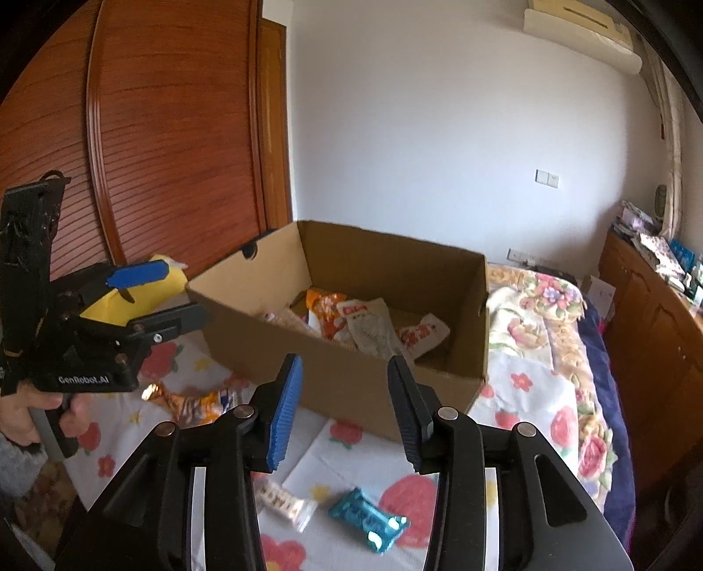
**Measure the straight-line distance from the strawberry-print cloth at x=527, y=395 to the spot at pixel x=139, y=272. Give it in millimeters. Number only.**
441

**Need depth of the wooden wardrobe at x=167, y=123 from the camera. Give it in millimeters. Number only.**
603

**Camera-to-strawberry-print cloth at x=527, y=395 range? Give it in millimeters. Number only.**
267

**Based on this photo, what's the distance between the wooden wardrobe at x=167, y=123 and the orange packet at x=198, y=402? Give it in millimeters. Number only.**
846

**Find the distance between the teal packet at x=369, y=521 and the spot at pixel x=173, y=284. Give it in millimeters. Number only.**
659

**What depth would a depth sensor at the camera report for the orange packet at x=198, y=402? Give it in millimeters. Number only.**
252

